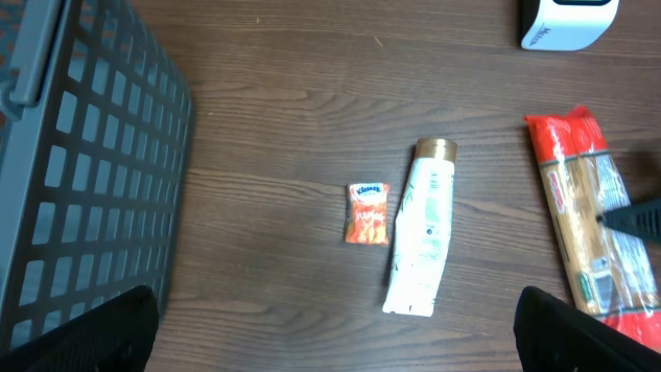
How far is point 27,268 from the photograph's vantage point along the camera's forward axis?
0.213 metres

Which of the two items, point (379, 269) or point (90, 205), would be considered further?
point (379, 269)

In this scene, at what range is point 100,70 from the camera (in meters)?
0.249

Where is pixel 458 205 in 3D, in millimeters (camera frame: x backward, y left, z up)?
(-431, -164, -25)

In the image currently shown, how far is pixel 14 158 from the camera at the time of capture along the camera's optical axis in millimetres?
189

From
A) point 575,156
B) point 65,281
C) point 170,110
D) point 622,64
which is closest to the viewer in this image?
point 65,281

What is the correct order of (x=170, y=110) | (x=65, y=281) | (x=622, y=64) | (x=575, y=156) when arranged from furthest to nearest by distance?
1. (x=622, y=64)
2. (x=575, y=156)
3. (x=170, y=110)
4. (x=65, y=281)

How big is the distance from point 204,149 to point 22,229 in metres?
0.279

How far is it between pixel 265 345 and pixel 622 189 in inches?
18.51

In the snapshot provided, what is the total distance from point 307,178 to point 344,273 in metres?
0.130

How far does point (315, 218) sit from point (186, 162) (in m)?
0.184

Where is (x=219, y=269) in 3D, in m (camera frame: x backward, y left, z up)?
(-0.436, 0.142, -0.107)

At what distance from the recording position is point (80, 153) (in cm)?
23.6

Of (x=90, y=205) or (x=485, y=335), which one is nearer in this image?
(x=90, y=205)

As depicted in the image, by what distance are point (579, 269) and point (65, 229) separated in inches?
19.76

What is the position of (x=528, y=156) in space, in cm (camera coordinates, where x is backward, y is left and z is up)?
(-43.6, -25.7, 3.8)

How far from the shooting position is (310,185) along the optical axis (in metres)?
0.444

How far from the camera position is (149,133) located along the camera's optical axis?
0.336 metres

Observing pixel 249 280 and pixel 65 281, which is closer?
pixel 65 281

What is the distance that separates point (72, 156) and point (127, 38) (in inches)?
4.53

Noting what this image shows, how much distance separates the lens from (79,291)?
253mm

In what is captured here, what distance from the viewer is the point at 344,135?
450 mm

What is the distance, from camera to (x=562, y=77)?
44.7cm
